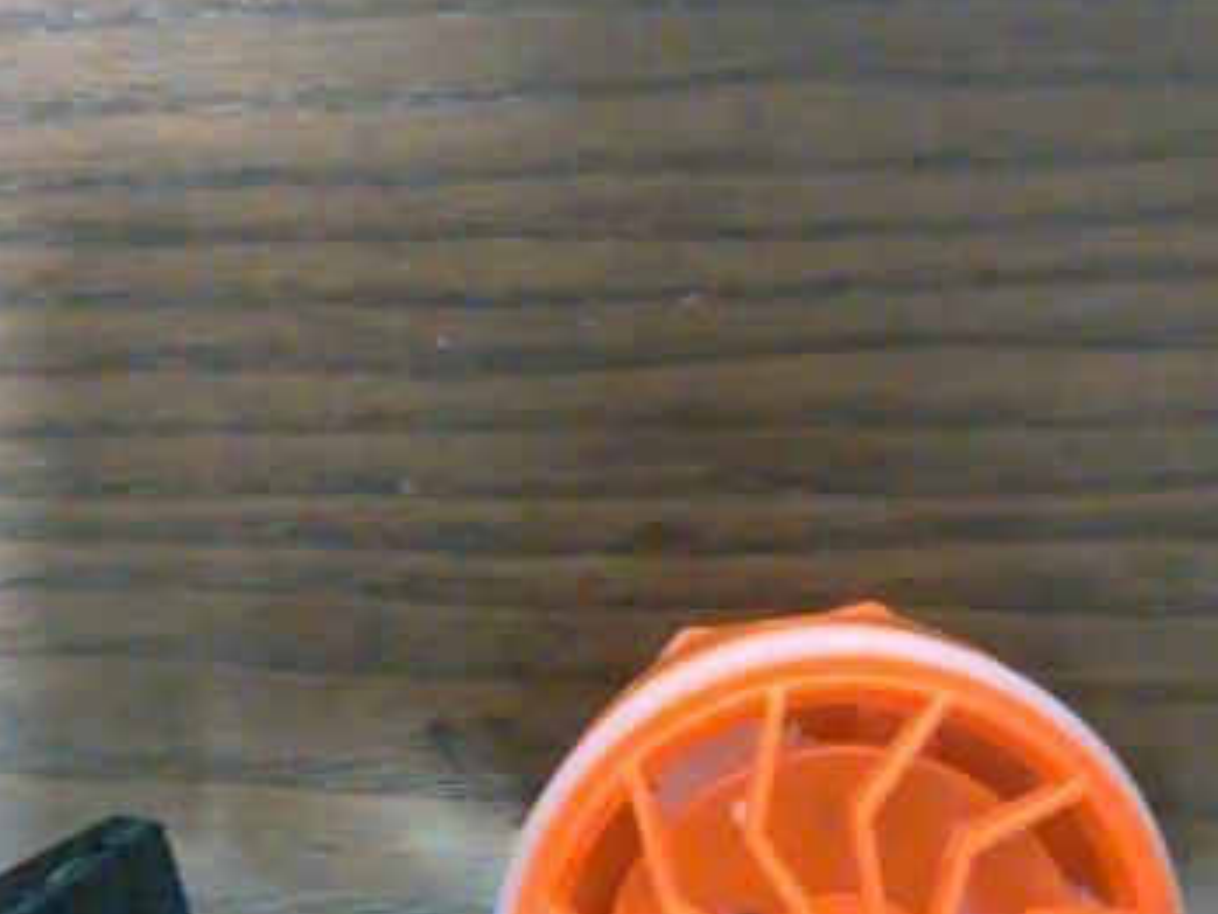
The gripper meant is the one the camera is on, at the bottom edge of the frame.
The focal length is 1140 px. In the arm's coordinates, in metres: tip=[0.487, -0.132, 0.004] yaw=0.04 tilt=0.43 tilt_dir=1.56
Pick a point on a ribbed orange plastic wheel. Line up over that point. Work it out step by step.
Ribbed orange plastic wheel: pixel (841, 905)
Where the gripper would land: (687, 884)
Error right in the image: about 0.011 m
Error up in the image: about 0.003 m
Image right, in the arm's axes = (cos(yaw), sin(yaw)) = (cos(0.04), sin(0.04)) = (0.999, 0.040)
Image up, in the arm's axes = (-sin(yaw), cos(yaw)) = (-0.040, 0.999)
Move = error right * image right + error up * image up = 0.011 * (0.999, 0.040) + 0.003 * (-0.040, 0.999) = (0.011, 0.003) m
Target = tip + move = (0.487, -0.132) + (0.011, 0.003) = (0.498, -0.129) m
Distance to move = sqrt(0.011^2 + 0.003^2) = 0.011 m
Lined up before the move (within 0.02 m)? 0.011 < 0.02, so yes
